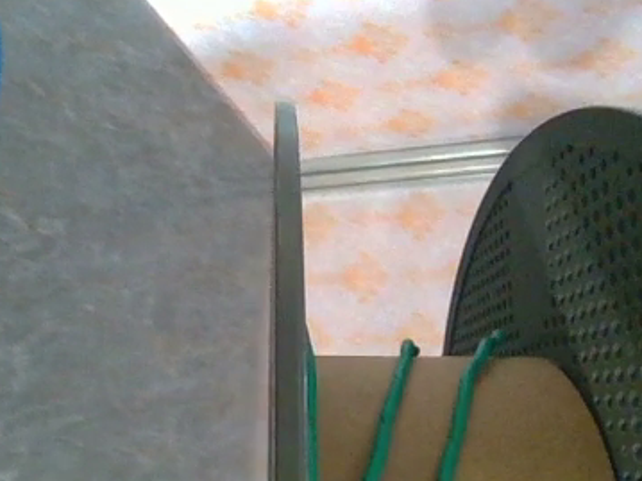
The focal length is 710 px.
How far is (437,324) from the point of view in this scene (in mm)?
763

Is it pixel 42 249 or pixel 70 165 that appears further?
pixel 70 165

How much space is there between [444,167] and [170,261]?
0.35 metres

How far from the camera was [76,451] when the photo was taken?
0.45 metres

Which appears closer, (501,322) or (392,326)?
(501,322)

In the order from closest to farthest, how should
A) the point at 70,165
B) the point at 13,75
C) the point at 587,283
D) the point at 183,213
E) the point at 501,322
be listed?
the point at 587,283 < the point at 501,322 < the point at 13,75 < the point at 70,165 < the point at 183,213

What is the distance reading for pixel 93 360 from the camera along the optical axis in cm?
47.1

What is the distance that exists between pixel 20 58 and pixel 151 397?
0.26 meters

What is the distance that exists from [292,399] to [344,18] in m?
0.56

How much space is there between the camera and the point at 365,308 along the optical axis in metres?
0.80

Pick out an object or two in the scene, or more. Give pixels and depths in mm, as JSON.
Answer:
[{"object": "thin spool flange", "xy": [287, 304], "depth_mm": 80}]

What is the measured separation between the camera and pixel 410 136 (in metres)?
0.79

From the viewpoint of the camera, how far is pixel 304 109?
741mm

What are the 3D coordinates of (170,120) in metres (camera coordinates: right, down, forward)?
(-0.127, -0.101, 0.598)

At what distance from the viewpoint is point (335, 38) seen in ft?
2.05

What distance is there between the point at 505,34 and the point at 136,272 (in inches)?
14.39

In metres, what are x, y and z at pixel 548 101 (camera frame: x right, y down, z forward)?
(0.223, -0.136, 0.710)

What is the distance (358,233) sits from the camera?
0.83 m
